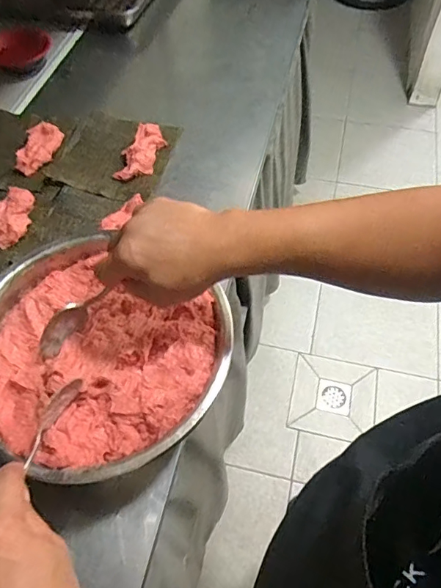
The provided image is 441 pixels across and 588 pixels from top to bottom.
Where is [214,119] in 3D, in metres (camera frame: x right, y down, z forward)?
(-0.011, -0.336, 0.896)

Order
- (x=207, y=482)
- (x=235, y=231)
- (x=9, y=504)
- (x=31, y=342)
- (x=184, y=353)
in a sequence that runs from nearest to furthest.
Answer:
(x=9, y=504)
(x=235, y=231)
(x=184, y=353)
(x=31, y=342)
(x=207, y=482)

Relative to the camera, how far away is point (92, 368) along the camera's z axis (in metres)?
0.49

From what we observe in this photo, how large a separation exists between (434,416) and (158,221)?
261mm

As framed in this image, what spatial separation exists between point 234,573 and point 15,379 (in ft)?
3.11

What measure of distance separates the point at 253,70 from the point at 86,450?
2.993 feet

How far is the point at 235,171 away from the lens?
823mm

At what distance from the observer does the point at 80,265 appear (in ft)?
1.90

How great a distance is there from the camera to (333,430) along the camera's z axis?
1.36 m

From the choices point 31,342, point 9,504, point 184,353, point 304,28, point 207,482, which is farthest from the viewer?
point 304,28

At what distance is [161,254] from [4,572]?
24.5 cm

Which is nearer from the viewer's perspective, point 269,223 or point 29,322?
point 269,223

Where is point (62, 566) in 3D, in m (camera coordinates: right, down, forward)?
(-0.106, 0.182, 0.315)

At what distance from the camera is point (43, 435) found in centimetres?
42.8

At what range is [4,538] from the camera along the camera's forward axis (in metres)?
0.30

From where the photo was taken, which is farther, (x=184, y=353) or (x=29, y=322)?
(x=29, y=322)

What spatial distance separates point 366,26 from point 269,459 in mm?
2267

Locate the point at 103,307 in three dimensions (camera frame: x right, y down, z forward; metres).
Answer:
(-0.131, 0.015, 0.525)

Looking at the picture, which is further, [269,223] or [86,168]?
[86,168]

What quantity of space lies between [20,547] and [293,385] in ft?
3.94

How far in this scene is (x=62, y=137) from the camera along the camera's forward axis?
83.8 centimetres

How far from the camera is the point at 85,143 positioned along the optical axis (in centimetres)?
83.9

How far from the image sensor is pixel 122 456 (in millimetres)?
440
